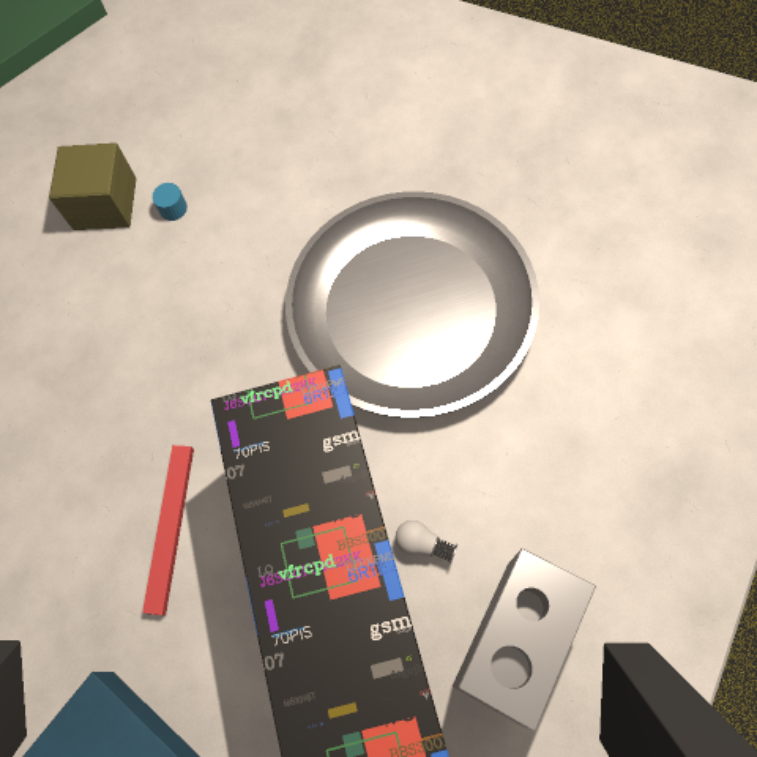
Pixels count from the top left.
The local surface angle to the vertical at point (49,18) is 89°.
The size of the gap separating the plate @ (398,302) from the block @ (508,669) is 0.09 m.
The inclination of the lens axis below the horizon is 69°.
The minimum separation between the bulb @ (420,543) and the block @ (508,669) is 0.03 m.
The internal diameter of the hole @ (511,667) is 0.02 m.
